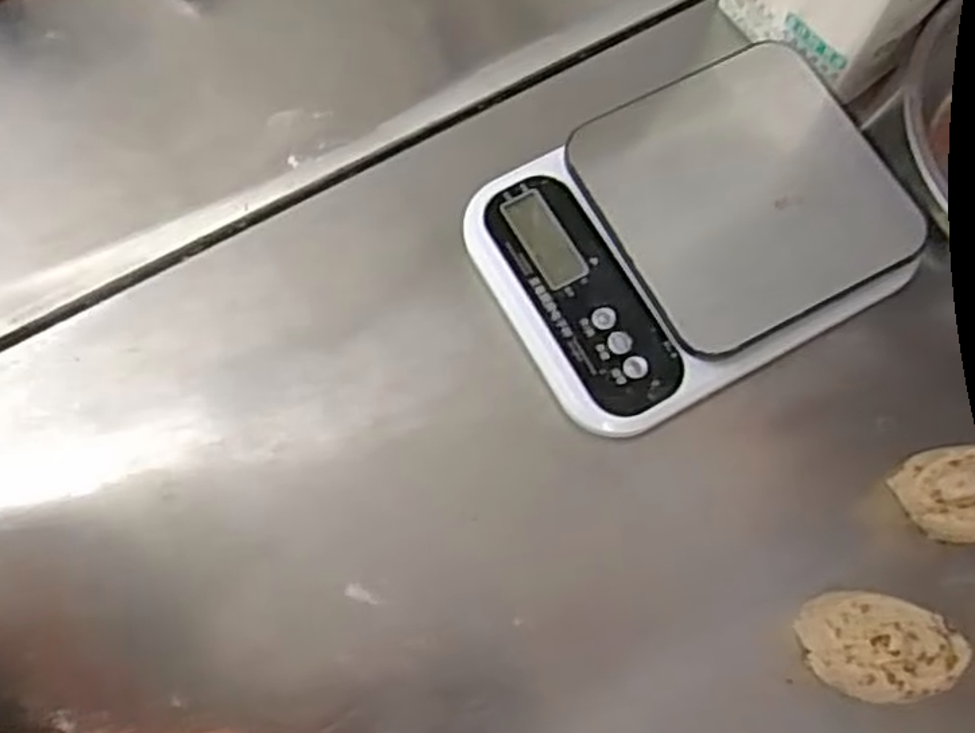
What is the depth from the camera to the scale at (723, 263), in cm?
45.7
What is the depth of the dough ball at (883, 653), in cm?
39.6
